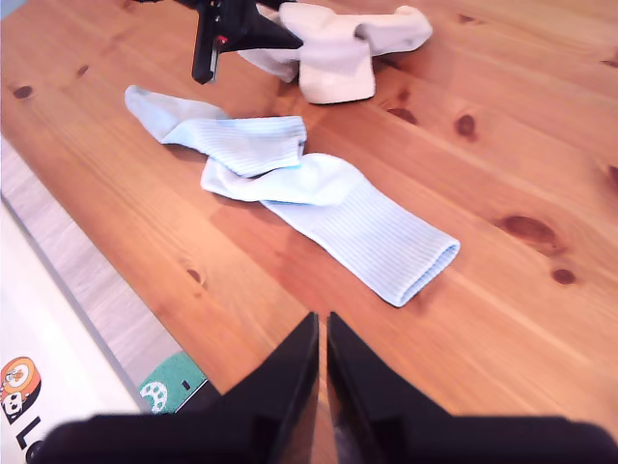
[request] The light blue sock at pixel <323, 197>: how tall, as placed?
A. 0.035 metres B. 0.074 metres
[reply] A. 0.035 metres
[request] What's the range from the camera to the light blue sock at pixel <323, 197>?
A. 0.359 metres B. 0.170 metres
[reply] A. 0.359 metres
